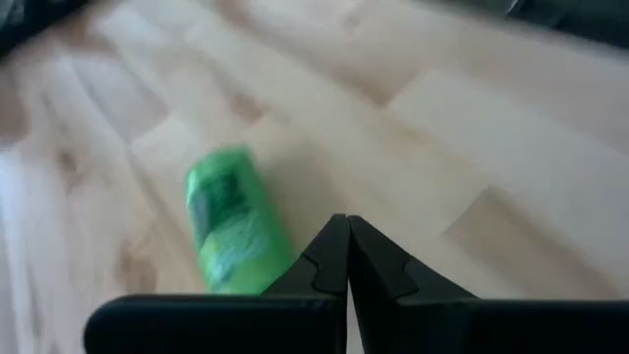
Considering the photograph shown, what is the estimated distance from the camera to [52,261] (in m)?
0.182

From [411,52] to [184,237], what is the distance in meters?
0.173

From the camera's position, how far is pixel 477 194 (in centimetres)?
13.9

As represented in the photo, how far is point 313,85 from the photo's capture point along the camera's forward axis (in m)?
0.207

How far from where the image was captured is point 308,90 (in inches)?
8.04

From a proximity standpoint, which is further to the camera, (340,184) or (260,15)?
(260,15)

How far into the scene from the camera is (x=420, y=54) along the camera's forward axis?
0.645 ft

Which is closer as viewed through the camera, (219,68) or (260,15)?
(219,68)

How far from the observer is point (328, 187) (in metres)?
0.161

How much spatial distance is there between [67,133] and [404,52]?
264 mm

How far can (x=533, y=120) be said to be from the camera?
15.2 cm

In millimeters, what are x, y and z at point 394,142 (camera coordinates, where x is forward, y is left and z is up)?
(166, -40, 20)

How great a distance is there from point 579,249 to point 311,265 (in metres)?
0.111

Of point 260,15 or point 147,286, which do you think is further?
point 260,15

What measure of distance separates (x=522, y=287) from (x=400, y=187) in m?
0.062

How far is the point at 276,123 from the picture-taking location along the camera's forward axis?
196 mm

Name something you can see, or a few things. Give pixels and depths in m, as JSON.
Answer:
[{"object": "green tube", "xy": [228, 221], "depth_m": 0.133}, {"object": "wooden table", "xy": [471, 156], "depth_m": 0.150}]

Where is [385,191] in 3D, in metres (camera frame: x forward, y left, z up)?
(0.152, -0.033, -0.005)
